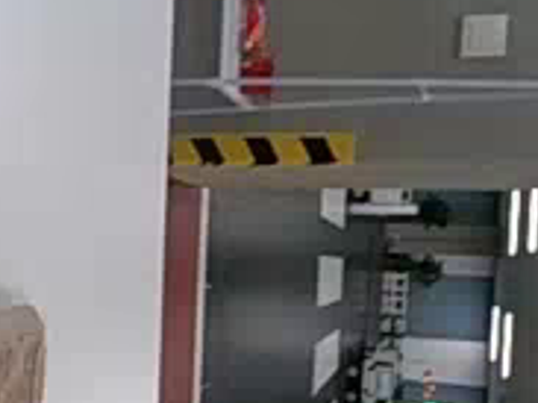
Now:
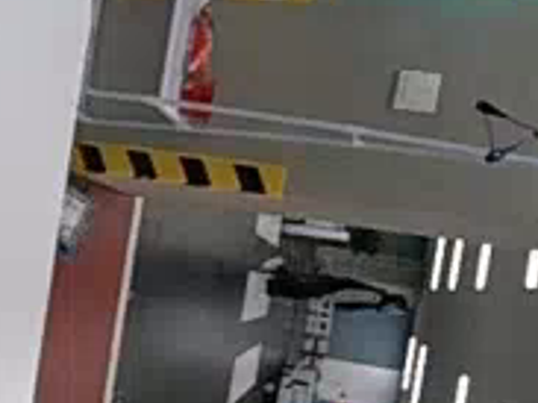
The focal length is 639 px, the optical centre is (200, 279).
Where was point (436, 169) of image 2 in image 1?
[514, 112]
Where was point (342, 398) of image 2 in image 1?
[428, 376]
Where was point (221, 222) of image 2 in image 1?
[289, 206]
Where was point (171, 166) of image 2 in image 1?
[238, 148]
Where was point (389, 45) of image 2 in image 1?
out of view
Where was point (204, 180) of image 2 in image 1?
[272, 159]
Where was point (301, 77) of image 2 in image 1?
[359, 40]
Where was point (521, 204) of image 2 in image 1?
out of view
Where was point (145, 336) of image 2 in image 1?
[225, 328]
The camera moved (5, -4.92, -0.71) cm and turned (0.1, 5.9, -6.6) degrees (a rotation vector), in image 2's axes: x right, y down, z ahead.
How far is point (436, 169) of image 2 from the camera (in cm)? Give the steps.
Match in image 1: (514, 112)
Lens distortion: small
Without the rotation = (514, 112) rotated by (-0.1, -5.9, 6.6) degrees = (452, 152)
Parallax in y = 152 - 169 = -17 px
Pixels from centre = 152 - 279 = -127 px
Depth = (focal length * move down - pixels from centre * move ahead) / parallax = (639 * (-4.92) - (-127) * (-0.71)) / (-17) = (-3143.88 - 90.17) / (-17) = -3234.05 / (-17) = 190.2 cm
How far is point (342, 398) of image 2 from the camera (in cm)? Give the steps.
Match in image 1: (428, 376)
Lens distortion: small
Without the rotation = (428, 376) rotated by (-0.1, -5.9, 6.6) degrees = (344, 395)
Parallax in y = 395 - 398 = -3 px, too small to triangulate
Depth: about 1385.5 cm
